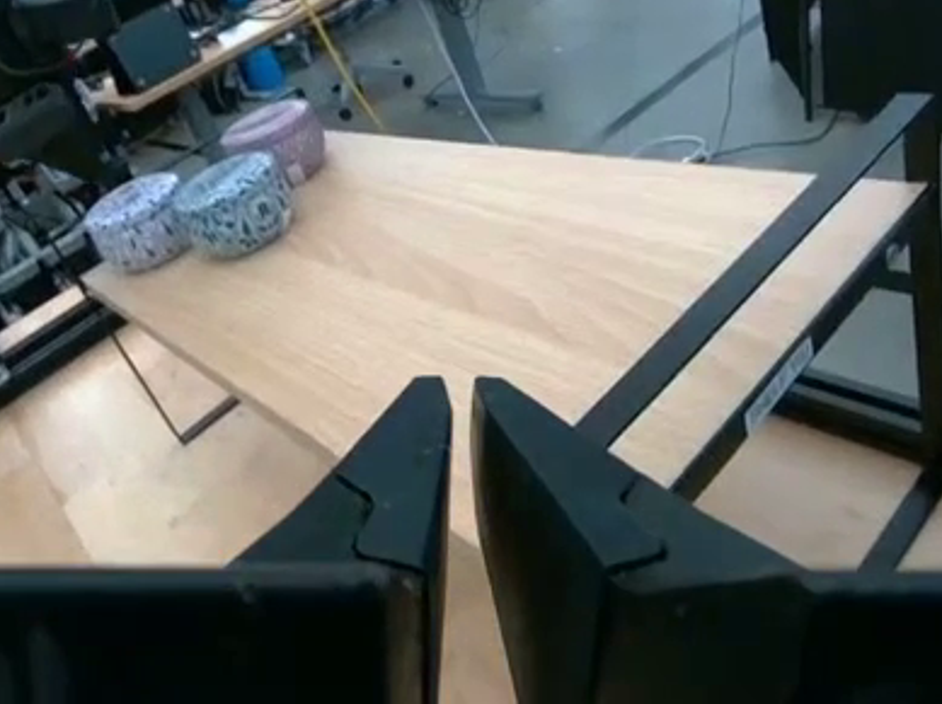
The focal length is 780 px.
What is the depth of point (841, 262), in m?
0.25
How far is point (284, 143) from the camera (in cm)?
47.4
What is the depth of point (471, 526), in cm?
21.6
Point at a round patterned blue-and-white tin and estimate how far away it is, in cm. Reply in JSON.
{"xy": [236, 197], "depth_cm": 40.9}
